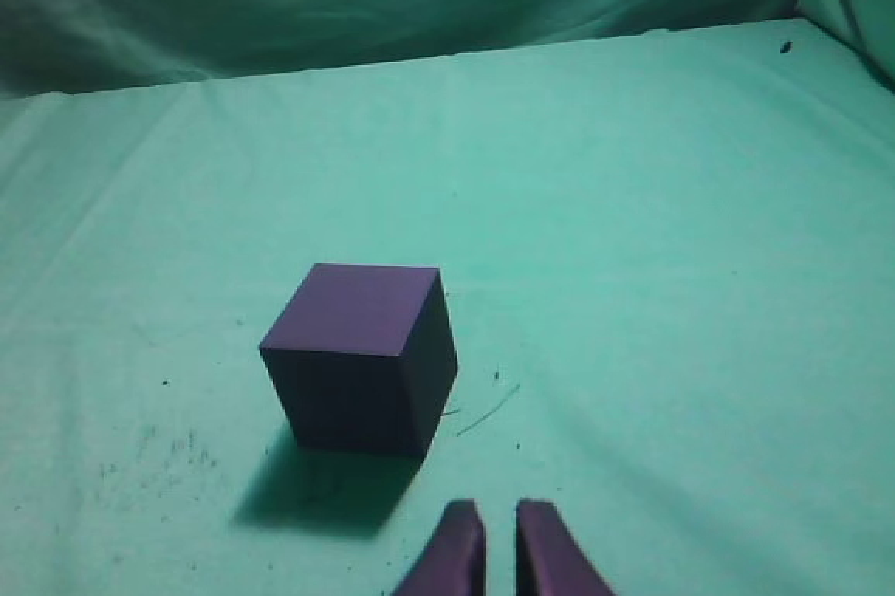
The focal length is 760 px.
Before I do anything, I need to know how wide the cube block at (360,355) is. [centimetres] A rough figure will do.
8
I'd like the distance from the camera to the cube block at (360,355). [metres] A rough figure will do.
0.28
